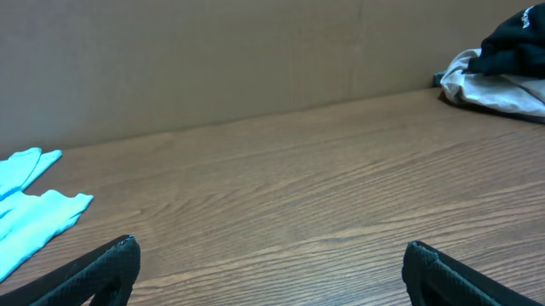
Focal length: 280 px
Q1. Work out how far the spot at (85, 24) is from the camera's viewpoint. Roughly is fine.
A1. 0.47 m from the camera.

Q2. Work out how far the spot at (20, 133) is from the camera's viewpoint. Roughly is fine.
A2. 0.54 m from the camera.

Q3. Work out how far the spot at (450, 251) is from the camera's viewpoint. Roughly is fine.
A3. 0.29 m from the camera.

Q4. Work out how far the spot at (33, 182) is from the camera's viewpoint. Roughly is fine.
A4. 0.47 m from the camera.

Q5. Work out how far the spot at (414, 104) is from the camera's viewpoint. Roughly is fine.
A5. 0.63 m from the camera.

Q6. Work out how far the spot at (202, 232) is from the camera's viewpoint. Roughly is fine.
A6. 0.34 m from the camera.

